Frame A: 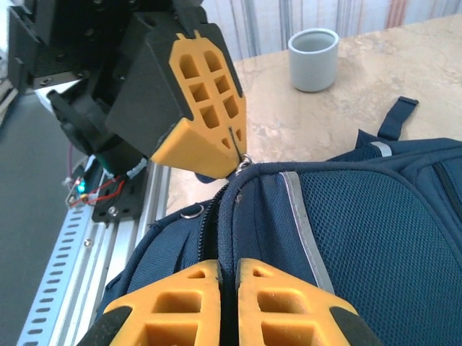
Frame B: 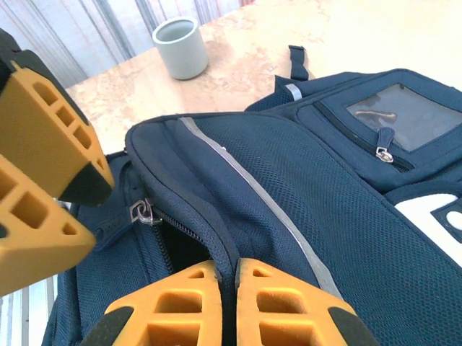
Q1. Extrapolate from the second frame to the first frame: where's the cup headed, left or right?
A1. right

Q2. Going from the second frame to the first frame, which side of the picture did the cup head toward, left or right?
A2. right

